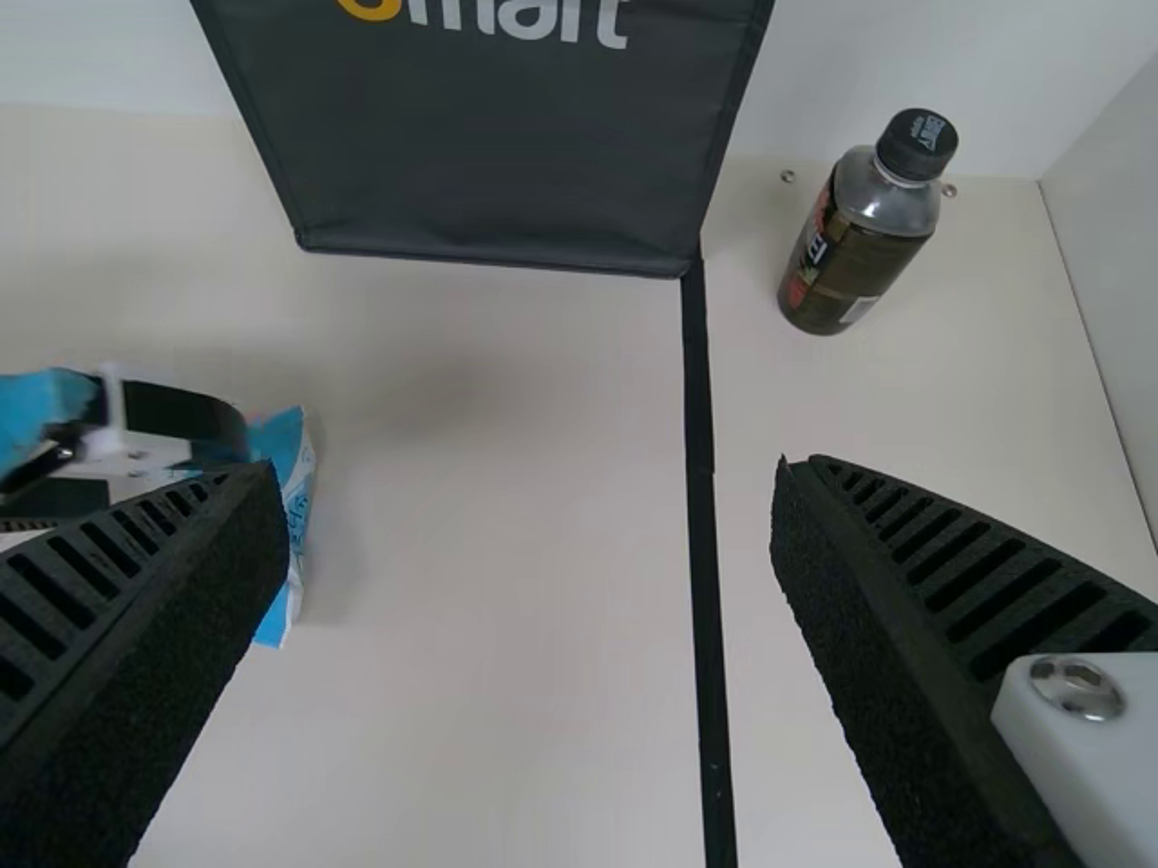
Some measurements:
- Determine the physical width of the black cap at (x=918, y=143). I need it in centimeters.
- That'd be about 3.9 centimeters.
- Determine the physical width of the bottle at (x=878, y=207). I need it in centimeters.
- That'd be about 7.1 centimeters.
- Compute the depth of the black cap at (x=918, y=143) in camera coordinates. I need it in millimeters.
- 396 millimeters.
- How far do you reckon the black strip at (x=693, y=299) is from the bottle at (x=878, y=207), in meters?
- About 0.150 meters, straight-line.
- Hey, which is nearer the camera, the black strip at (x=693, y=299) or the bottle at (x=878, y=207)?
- Closer: the bottle
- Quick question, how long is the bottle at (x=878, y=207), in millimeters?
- I'd put the bottle at (x=878, y=207) at 166 millimeters.
